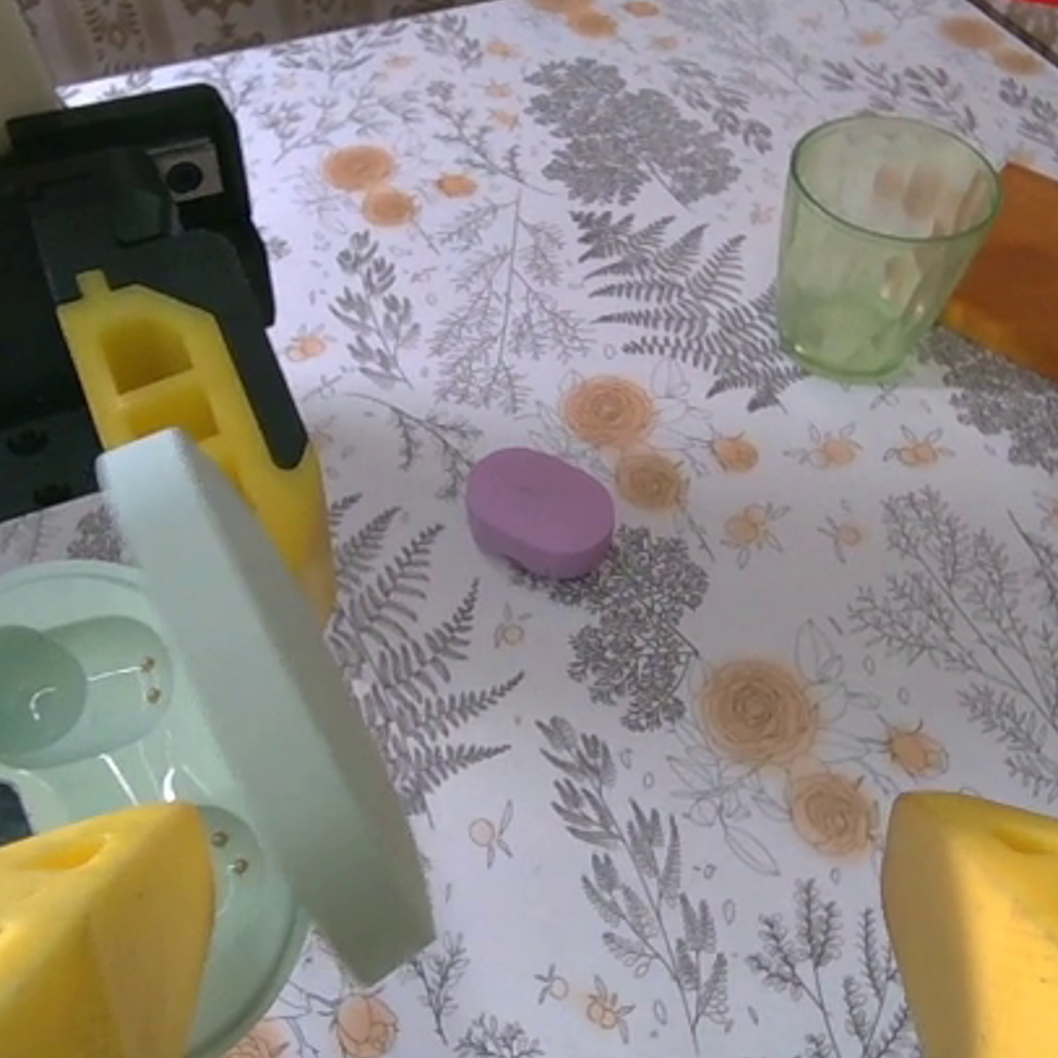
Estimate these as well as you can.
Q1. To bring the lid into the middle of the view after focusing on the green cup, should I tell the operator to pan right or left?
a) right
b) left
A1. b)

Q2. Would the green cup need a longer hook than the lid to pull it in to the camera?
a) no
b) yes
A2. b)

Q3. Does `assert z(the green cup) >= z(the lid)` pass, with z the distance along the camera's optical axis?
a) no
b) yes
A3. b)

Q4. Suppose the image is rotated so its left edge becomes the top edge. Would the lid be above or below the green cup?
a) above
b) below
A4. a)

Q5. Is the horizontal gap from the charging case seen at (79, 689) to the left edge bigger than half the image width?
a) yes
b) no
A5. b)

